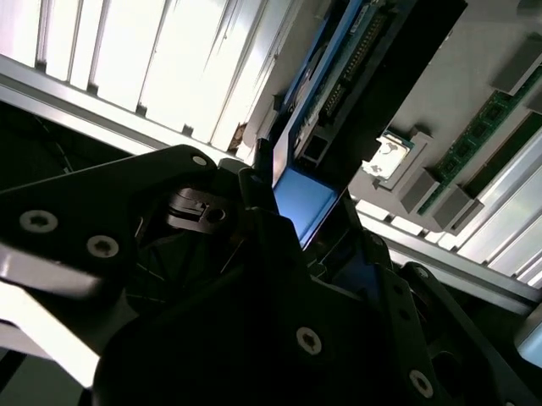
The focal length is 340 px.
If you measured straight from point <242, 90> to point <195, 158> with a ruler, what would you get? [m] 0.169 m
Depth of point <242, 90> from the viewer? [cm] 26.2 cm
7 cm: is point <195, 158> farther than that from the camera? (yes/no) yes
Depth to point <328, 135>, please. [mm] 117 mm
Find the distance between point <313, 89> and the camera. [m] 0.145 m
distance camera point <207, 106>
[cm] 26.9 cm
